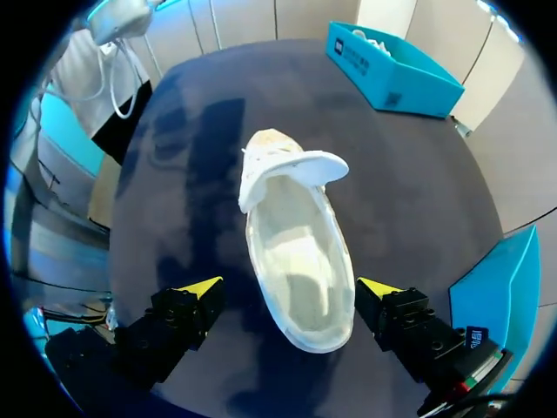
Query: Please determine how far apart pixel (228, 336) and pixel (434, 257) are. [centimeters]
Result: Straight line: 35.2 centimeters.
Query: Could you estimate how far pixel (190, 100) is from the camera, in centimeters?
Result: The depth is 37.2 centimeters.
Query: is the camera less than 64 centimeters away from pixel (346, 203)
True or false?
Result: true
